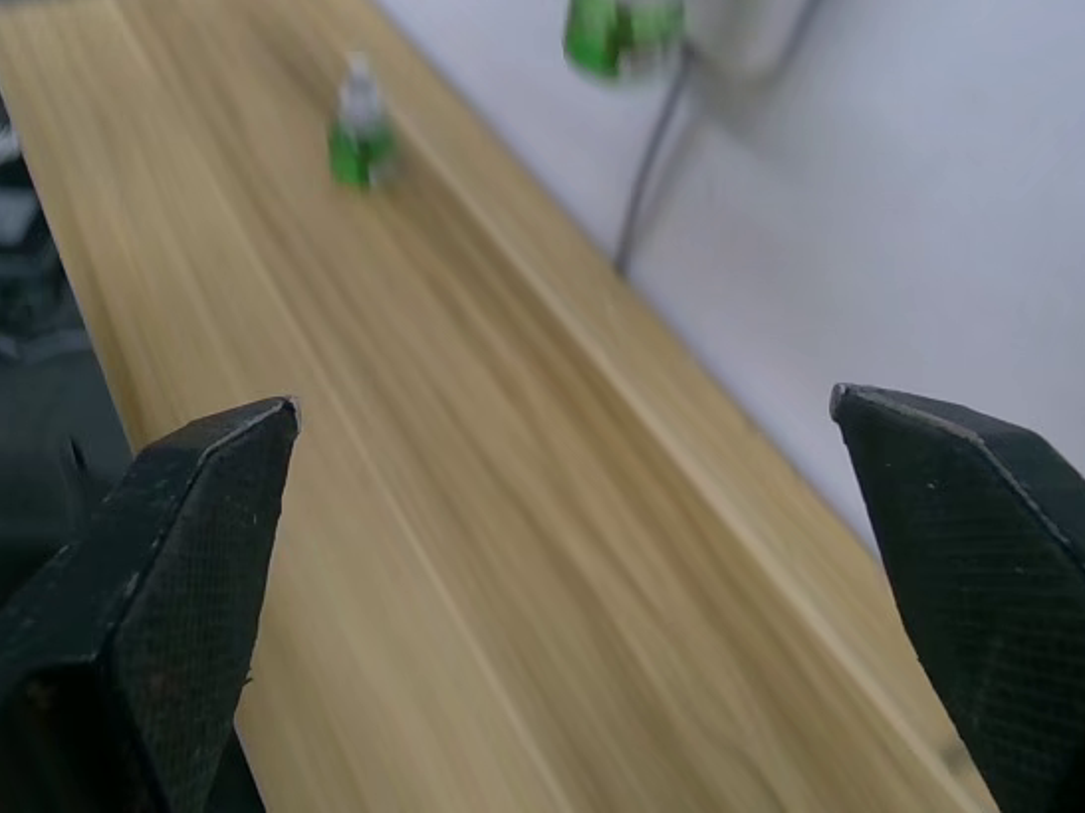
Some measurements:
- How wide should I open the fingers to get around the bottle near (360, 143)? Report lengths in cm. Tell me briefly.
- In reality, the bottle near (360, 143) is 3.3 centimetres wide.
- Please, the length of the bottle near (360, 143)? Report lengths in cm. Tell me briefly.
- A ruler laid along the bottle near (360, 143) would read about 8.1 centimetres.
- depth from camera for the bottle near (360, 143)
Report lengths in cm. Tell me briefly.
- The distance from the camera to the bottle near (360, 143) is 48.5 centimetres.
